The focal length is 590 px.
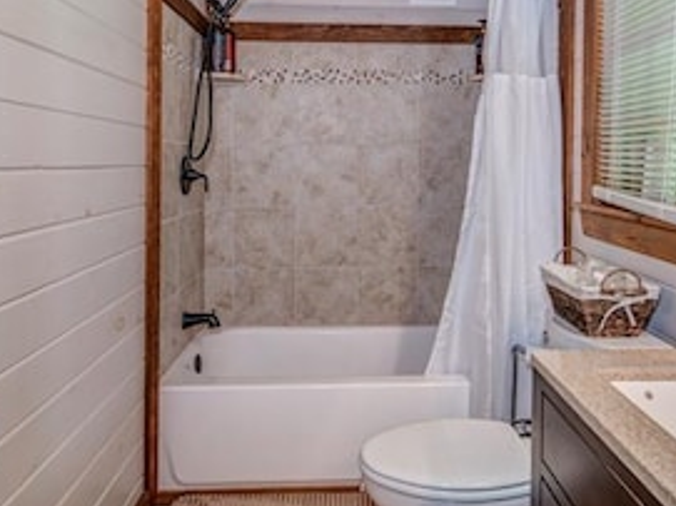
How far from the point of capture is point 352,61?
9.82 feet

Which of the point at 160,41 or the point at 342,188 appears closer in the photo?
the point at 160,41

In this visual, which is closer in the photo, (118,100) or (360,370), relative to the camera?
(118,100)

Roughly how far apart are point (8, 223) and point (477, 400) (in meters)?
1.69

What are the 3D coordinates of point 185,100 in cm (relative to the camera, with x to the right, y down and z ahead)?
(-67, -70, 265)

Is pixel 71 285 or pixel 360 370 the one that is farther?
pixel 360 370

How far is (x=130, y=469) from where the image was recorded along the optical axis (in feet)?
7.41

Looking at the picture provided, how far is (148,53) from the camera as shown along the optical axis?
2098mm

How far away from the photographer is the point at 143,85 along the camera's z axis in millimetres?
2088

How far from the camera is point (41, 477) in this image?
1562mm

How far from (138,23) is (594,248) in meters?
1.77

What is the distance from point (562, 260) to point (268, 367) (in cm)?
155

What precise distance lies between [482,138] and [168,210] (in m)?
1.29

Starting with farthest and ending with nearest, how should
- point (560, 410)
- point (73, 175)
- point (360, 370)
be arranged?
point (360, 370), point (73, 175), point (560, 410)

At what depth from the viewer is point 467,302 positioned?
2269mm

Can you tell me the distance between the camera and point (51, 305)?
1529mm

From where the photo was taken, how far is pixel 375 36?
2.93m

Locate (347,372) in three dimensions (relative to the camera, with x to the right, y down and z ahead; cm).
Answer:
(7, 56, 302)

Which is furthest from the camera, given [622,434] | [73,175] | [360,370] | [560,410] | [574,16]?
[360,370]

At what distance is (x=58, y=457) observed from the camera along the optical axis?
1.66m

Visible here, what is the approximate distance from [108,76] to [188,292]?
4.12 ft

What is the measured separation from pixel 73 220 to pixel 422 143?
1.92 meters

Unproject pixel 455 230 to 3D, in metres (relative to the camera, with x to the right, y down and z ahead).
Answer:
(0.64, -0.14, 3.13)
